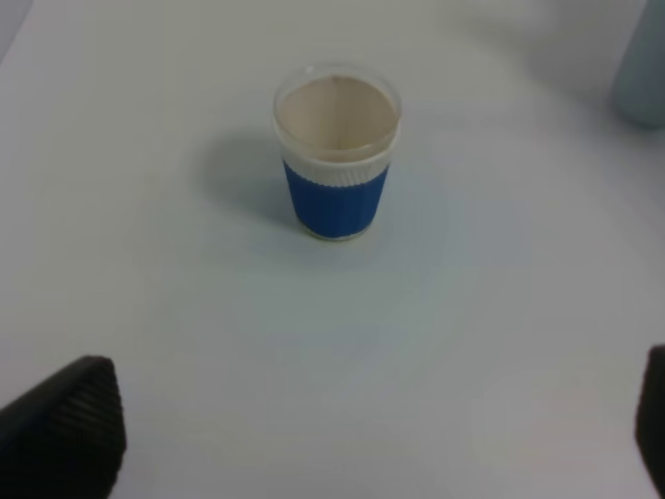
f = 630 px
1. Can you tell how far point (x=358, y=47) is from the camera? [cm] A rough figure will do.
56
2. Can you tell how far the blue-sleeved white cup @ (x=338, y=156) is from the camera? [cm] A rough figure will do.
35
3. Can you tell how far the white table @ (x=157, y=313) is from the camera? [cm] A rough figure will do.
39
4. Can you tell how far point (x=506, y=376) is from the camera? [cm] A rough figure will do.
36
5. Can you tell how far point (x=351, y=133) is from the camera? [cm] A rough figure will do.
38
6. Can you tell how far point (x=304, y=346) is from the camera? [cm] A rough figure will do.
38
